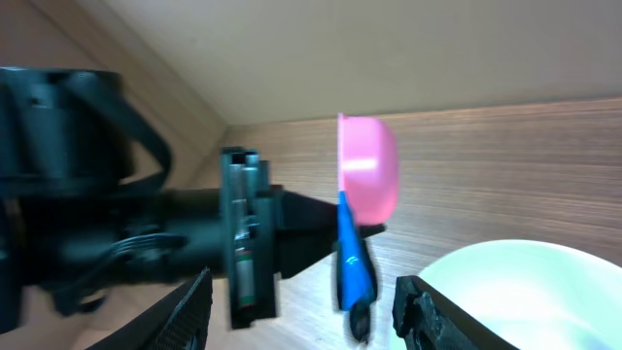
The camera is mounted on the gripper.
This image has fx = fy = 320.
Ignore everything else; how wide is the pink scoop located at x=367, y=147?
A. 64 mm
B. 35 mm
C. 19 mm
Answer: B
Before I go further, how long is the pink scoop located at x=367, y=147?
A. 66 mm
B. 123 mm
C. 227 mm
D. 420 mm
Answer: A
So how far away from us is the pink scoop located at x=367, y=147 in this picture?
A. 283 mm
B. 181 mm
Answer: B
